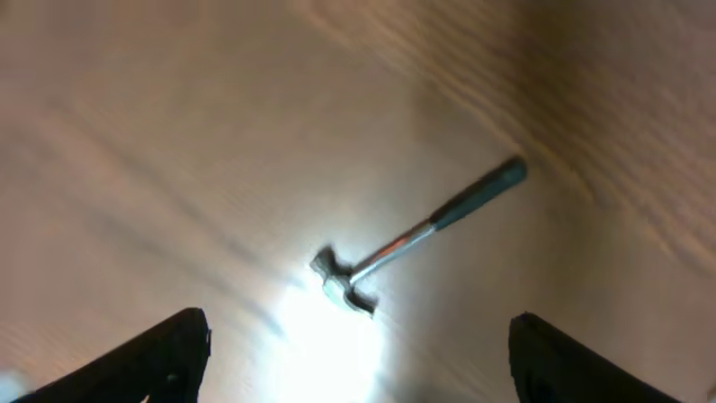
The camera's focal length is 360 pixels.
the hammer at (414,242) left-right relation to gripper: Right
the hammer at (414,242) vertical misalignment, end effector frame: Down by 3 inches
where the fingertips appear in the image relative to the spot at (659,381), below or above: Above
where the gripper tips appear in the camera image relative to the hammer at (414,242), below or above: Below
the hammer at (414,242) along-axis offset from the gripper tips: 7 inches
